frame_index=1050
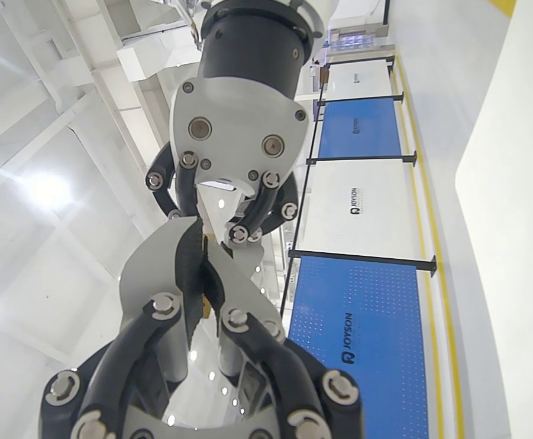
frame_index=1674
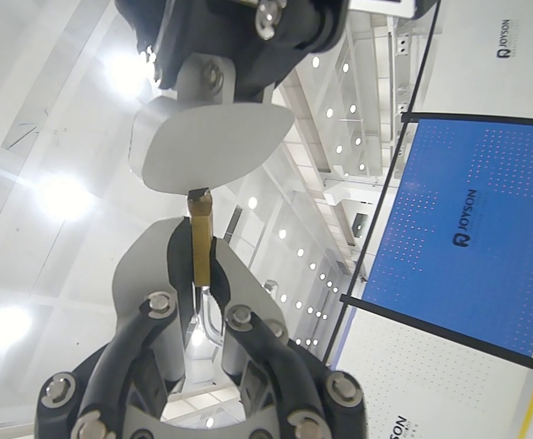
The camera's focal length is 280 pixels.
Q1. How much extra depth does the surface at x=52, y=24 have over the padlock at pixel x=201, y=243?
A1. 2.19 meters

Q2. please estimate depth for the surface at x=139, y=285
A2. 0.09 meters

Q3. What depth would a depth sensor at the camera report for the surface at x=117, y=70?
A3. 2.89 meters

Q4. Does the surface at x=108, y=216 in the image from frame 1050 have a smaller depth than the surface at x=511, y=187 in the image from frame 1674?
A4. no

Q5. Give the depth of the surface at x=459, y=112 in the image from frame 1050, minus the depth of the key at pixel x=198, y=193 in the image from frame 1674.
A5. 2.23 meters

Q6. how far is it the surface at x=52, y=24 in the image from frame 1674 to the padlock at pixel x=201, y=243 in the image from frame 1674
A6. 3.43 meters

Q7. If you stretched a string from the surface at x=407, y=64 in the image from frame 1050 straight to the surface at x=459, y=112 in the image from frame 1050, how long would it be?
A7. 2.39 meters

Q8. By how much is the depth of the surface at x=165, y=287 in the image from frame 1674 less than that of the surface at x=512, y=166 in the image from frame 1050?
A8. 0.34 meters

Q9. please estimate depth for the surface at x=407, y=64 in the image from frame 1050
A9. 4.31 meters

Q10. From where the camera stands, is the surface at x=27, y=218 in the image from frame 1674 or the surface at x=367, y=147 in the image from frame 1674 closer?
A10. the surface at x=27, y=218 in the image from frame 1674

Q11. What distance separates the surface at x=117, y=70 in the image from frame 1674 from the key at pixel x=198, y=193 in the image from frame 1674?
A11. 3.54 meters

